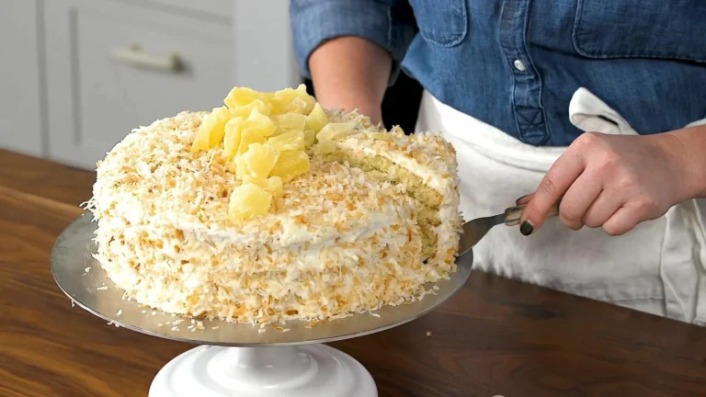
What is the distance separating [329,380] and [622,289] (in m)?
0.57

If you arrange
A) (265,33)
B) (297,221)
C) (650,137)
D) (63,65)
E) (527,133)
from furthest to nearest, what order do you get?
1. (63,65)
2. (265,33)
3. (527,133)
4. (650,137)
5. (297,221)

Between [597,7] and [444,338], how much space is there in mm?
495

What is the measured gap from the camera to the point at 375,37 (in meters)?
1.55

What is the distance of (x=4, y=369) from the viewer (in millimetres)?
1070

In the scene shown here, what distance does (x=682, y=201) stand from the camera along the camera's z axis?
1.19m

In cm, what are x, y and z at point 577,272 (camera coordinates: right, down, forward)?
(34, 11, 141)

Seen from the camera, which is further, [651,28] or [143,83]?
[143,83]

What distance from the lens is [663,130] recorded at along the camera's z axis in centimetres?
132

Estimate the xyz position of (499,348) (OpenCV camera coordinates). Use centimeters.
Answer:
(18, 19, 115)

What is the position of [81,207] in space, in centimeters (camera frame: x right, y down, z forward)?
(-44, 1, 151)

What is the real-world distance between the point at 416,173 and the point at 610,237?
1.58 ft

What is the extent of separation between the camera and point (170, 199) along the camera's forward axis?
3.01ft

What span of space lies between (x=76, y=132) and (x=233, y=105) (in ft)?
7.08

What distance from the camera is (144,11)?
9.08 feet

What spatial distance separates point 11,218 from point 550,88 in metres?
0.86

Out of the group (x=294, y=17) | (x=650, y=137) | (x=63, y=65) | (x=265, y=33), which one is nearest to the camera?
(x=650, y=137)

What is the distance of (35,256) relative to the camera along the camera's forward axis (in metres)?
1.36

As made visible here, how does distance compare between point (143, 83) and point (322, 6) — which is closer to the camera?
point (322, 6)

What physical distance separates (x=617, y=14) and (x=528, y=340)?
0.46 m

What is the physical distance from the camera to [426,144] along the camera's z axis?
1.07 m

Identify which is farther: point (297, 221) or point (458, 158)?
point (458, 158)

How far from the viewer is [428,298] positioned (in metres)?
0.96
